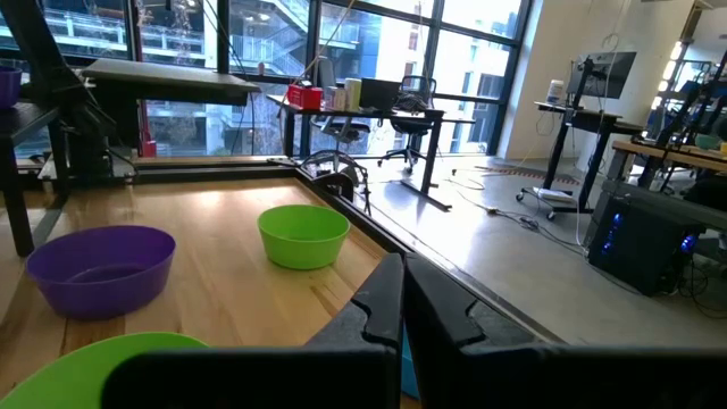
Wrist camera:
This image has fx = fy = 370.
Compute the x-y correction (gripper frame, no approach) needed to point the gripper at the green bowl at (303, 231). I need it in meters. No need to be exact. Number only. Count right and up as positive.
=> -0.11, -0.16
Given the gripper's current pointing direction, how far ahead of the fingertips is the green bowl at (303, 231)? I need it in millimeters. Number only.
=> 383
